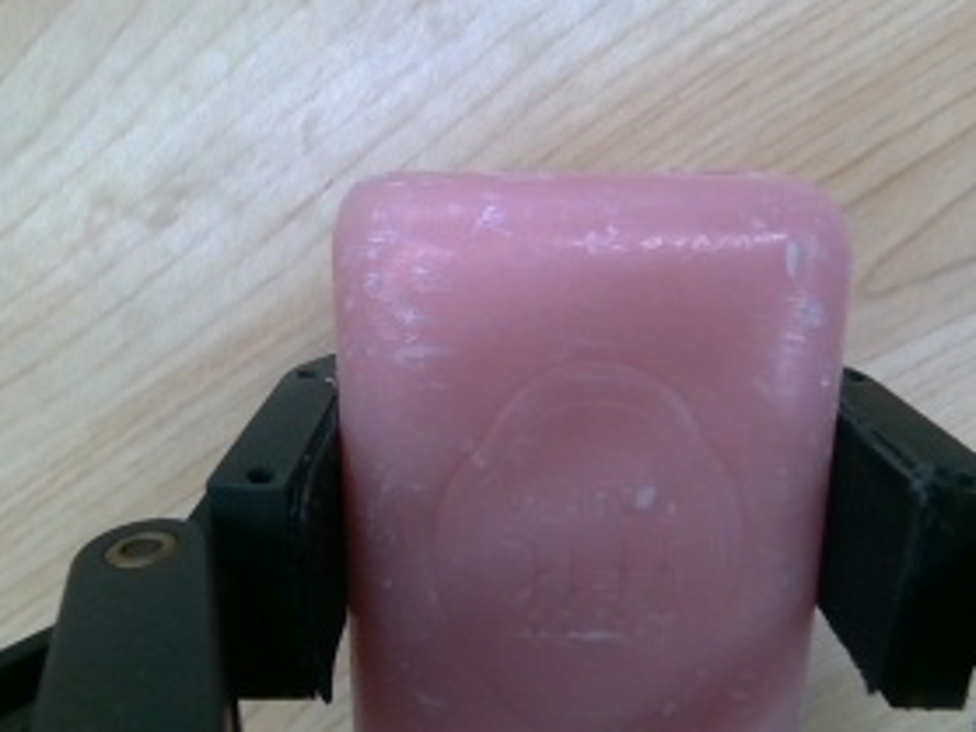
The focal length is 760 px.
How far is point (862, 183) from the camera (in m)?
0.11
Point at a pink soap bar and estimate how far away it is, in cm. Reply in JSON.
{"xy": [592, 320], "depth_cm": 7.2}
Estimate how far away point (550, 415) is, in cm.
7.4
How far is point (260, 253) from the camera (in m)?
0.12
